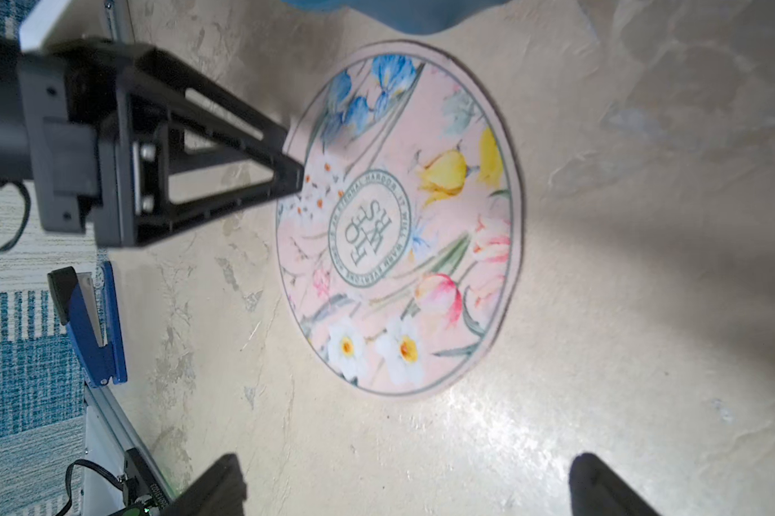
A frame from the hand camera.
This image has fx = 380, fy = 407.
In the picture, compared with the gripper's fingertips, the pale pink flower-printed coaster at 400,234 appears higher.
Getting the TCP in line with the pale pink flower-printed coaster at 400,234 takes 0.5cm left and 1.2cm up.
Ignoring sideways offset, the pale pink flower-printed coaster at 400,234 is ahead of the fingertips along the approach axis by 12.6cm.
